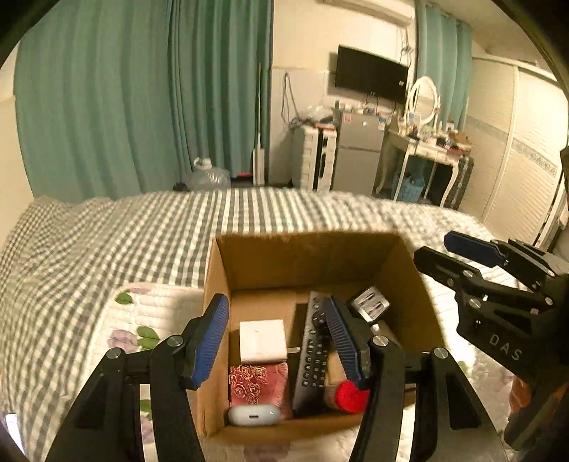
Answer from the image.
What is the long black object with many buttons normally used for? It is a remote control, normally used to operate a device such as a TV from a distance.
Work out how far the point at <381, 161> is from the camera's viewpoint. 1.874 metres
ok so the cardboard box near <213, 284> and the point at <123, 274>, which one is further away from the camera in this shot the point at <123, 274>
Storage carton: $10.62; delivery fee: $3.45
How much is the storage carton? The storage carton costs $10.62.
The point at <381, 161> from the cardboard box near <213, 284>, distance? 2.174 metres
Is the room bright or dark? The room is brightly lit.
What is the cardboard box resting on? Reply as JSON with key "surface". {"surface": "bed"}
